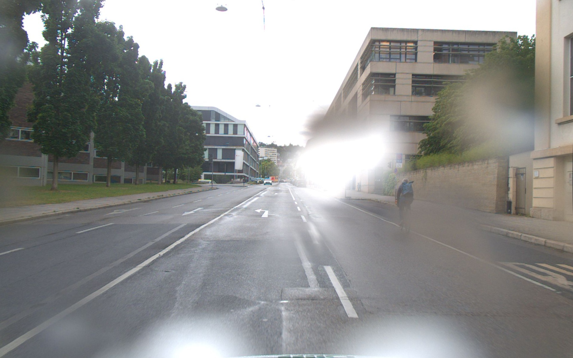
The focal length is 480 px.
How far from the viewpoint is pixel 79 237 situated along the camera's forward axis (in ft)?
40.8

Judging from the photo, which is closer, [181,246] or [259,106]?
[181,246]

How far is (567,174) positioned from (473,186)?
23.3 ft

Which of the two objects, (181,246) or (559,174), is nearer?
(181,246)

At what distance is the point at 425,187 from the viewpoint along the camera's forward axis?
34.7 metres

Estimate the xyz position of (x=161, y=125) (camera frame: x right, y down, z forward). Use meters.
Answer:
(-14.58, -5.46, 54.25)

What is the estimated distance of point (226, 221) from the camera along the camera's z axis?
1686 cm

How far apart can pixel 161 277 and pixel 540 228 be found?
12851mm

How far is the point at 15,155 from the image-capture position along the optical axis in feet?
125

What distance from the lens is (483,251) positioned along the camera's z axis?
11.0m

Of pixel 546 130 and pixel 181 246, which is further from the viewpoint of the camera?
pixel 546 130

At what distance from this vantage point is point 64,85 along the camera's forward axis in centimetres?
3460

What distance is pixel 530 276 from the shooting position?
8226 millimetres

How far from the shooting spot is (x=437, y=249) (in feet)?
36.1

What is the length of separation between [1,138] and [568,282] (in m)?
27.0

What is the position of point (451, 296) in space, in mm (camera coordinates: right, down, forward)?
(2110, 1522, 6362)

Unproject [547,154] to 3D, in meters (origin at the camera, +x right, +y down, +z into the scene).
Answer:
(10.37, -0.85, 19.53)

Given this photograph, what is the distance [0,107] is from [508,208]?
25.6m

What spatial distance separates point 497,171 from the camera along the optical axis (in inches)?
908

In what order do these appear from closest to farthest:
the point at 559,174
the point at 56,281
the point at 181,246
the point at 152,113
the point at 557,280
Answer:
the point at 56,281 → the point at 557,280 → the point at 181,246 → the point at 559,174 → the point at 152,113

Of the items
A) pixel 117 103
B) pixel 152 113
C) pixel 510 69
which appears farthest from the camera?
pixel 152 113

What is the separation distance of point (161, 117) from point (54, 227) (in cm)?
4404

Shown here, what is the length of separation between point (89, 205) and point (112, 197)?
814cm
